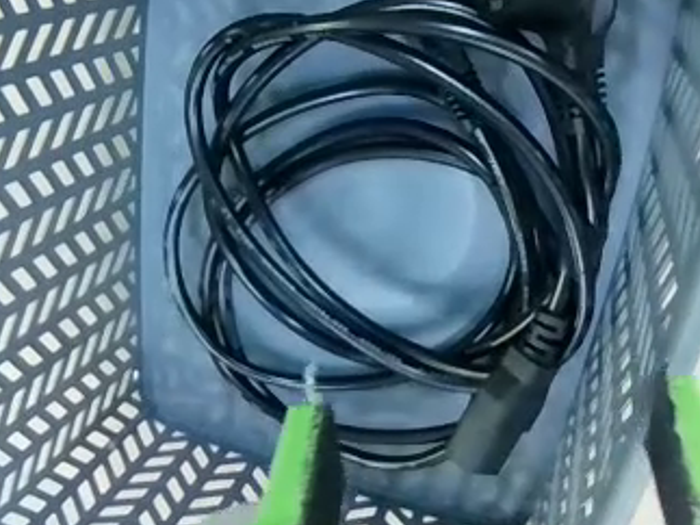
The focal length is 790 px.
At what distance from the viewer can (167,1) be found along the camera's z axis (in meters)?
0.295

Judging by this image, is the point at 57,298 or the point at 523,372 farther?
the point at 57,298

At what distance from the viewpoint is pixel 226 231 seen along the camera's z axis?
0.298 meters

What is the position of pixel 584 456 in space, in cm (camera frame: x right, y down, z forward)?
(7.6, 6.4, 24.5)

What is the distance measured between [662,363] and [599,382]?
89 millimetres

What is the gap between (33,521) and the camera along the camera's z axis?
313mm

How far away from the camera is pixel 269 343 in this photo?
0.346m

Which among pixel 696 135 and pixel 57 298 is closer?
pixel 696 135

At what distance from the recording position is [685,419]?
5.24 inches

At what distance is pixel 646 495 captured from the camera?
1.045 feet

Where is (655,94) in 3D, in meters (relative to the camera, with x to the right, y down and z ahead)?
(0.105, -0.056, 0.252)

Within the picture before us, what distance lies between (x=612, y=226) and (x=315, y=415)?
0.169 metres

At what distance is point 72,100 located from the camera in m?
0.276

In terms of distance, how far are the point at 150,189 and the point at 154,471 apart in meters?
0.135

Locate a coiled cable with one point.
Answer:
(211, 226)

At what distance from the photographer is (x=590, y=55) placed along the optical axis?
24.0cm

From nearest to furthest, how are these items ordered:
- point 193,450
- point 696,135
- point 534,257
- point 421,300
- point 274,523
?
1. point 274,523
2. point 696,135
3. point 534,257
4. point 421,300
5. point 193,450

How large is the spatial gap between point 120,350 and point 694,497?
29.5 cm
